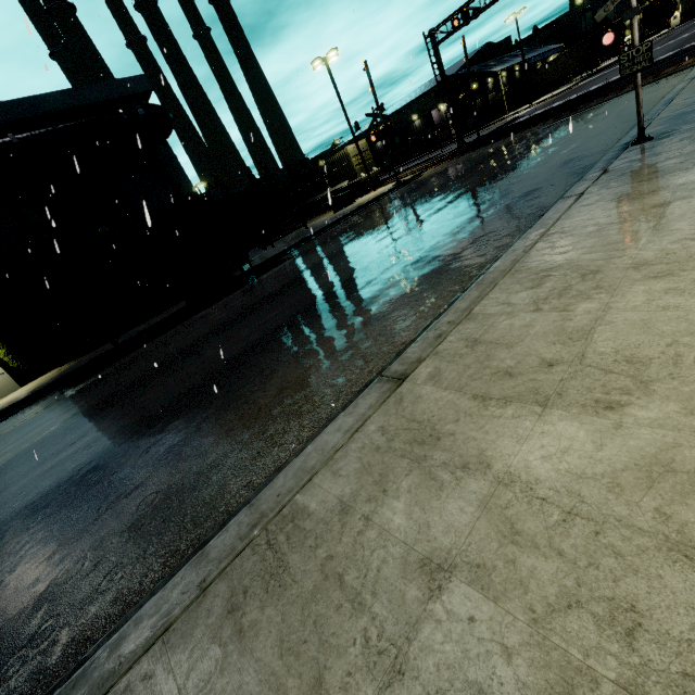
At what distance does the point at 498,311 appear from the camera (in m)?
3.68

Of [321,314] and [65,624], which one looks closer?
[65,624]

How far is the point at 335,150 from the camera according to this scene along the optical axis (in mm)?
71750

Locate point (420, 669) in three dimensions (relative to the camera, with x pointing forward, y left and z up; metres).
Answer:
(1.45, -0.31, -1.34)

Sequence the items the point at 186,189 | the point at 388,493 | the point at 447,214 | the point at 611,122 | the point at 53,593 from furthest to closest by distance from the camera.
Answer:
the point at 186,189 → the point at 611,122 → the point at 447,214 → the point at 53,593 → the point at 388,493

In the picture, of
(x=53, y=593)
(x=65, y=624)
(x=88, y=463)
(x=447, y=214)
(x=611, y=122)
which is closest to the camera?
(x=65, y=624)

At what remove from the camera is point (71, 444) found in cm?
689

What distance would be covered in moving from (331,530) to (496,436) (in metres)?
1.24

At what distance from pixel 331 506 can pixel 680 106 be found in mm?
11832

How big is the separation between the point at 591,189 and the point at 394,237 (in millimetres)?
5653

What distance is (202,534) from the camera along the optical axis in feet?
10.2

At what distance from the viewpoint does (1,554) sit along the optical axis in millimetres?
4336

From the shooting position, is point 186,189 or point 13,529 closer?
point 13,529

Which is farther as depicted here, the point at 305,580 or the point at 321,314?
the point at 321,314

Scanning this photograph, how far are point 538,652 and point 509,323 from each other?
2.63 m

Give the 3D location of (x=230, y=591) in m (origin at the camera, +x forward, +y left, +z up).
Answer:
(2.16, 0.73, -1.52)

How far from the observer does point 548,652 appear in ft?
4.37

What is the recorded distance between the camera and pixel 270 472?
135 inches

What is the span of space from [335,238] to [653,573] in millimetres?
16486

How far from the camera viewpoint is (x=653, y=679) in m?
1.17

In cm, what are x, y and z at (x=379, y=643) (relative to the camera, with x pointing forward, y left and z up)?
(159, -15, -135)

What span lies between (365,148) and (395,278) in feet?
95.4

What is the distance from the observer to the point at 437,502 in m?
2.08
